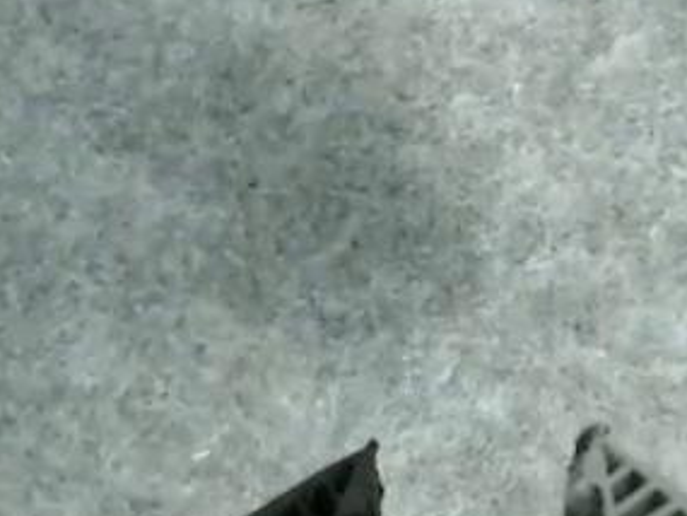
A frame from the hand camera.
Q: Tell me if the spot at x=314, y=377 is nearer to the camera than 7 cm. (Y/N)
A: N
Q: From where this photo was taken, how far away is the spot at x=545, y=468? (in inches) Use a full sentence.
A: From the lens, the spot at x=545, y=468 is about 6.4 in away.
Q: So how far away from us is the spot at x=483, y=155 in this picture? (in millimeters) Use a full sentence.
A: The distance from the camera to the spot at x=483, y=155 is 168 mm.
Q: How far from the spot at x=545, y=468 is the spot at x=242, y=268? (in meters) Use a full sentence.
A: The segment joining the spot at x=242, y=268 and the spot at x=545, y=468 has a length of 0.057 m.
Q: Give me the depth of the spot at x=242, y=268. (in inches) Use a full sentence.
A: From where the picture was taken, the spot at x=242, y=268 is about 6.9 in away.
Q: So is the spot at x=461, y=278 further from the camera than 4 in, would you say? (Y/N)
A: Y
